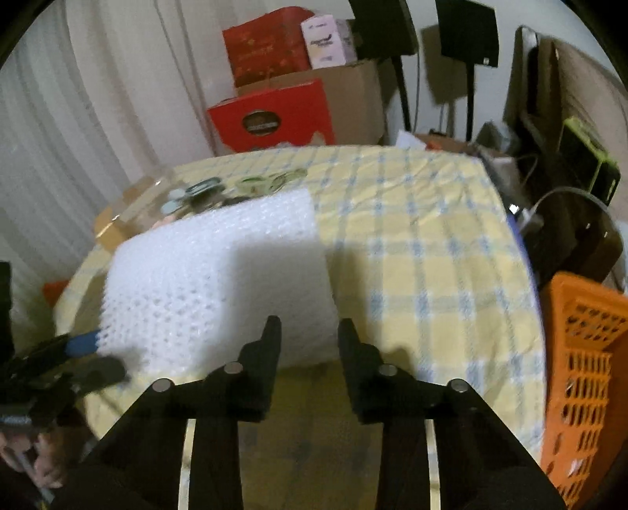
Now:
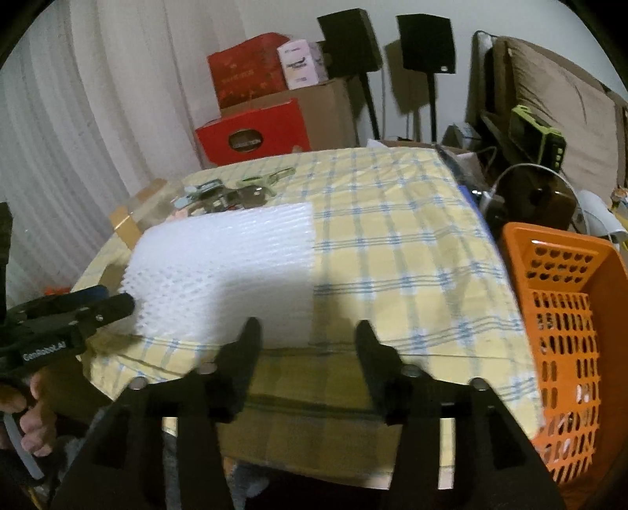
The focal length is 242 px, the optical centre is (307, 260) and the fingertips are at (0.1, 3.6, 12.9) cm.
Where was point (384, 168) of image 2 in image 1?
[419, 182]
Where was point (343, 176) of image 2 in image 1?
[366, 188]
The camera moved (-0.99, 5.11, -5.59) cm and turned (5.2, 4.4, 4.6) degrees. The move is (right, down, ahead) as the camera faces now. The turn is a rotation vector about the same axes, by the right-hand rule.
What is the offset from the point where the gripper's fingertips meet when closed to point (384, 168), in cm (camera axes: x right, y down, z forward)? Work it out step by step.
In image 1: (419, 182)
Lens distortion: large, but it mostly cancels out here
Corrected for the turn = (419, 182) rotated by (-5.2, -4.4, -4.6) degrees = (389, 200)
Disparity in y = 200 - 168 = 32 px
Pixels from centre = 200 - 260 = -60 px
Depth = (focal length * move down - pixels from centre * move ahead) / disparity = (242 * 5.11 - (-60) * (-5.59)) / 32 = (1236.62 - 335.4) / 32 = 901.22 / 32 = 28.2 cm
Right of the camera ≈ 9.8 cm
Down from the camera ≈ -11.7 cm
From the fingertips = (right, down, depth) - fingertips = (9.8, -11.7, 28.2) - (0.1, 3.6, 12.9) = (9.7, -15.3, 15.3) cm
Between the fingers? no
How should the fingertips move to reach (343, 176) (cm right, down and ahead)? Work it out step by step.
In image 1: (366, 188)
Lens distortion: small
Corrected for the turn = (366, 188) rotated by (-5.2, -4.4, -4.6) degrees = (341, 209)
Disparity in y = 209 - 176 = 33 px
Pixels from centre = 209 - 260 = -51 px
Depth = (focal length * move down - pixels from centre * move ahead) / disparity = (242 * 5.11 - (-51) * (-5.59)) / 33 = (1236.62 - 285.09) / 33 = 951.53 / 33 = 28.8 cm
Right of the camera ≈ 4.5 cm
Down from the camera ≈ -10.5 cm
From the fingertips = (right, down, depth) - fingertips = (4.5, -10.5, 28.8) - (0.1, 3.6, 12.9) = (4.4, -14.1, 15.9) cm
Between the fingers? no
